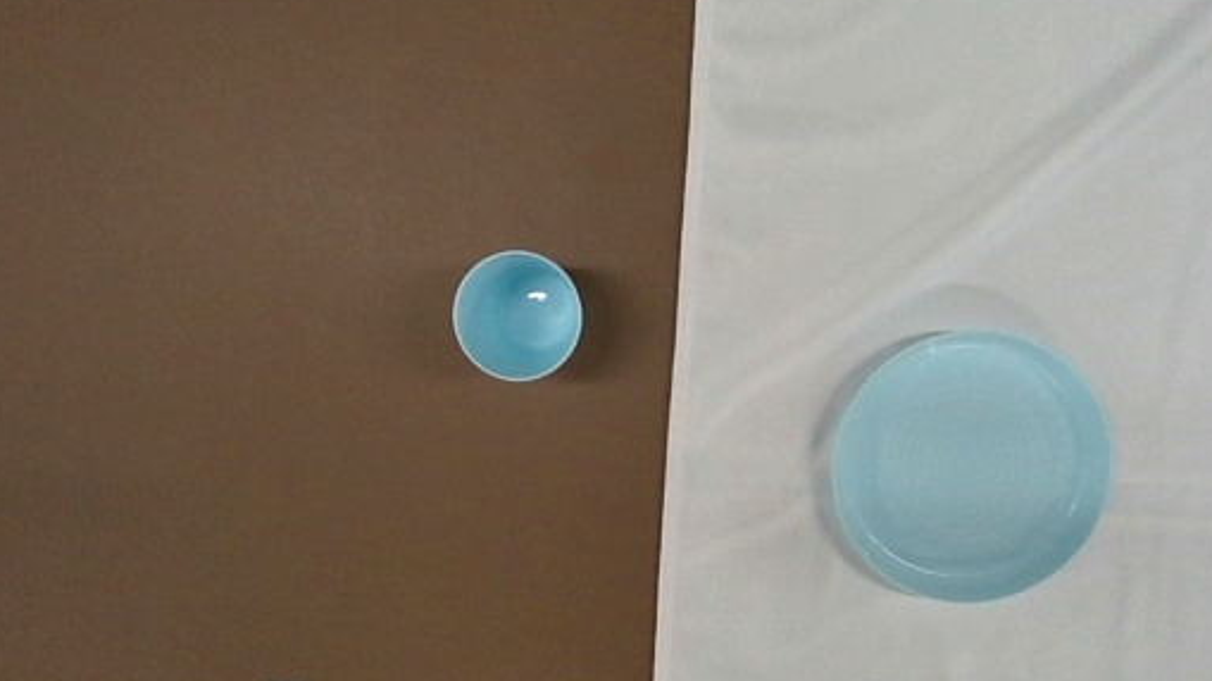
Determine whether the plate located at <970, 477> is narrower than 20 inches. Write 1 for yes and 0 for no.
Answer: 1
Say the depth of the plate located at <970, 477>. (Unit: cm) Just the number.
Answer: 62.2
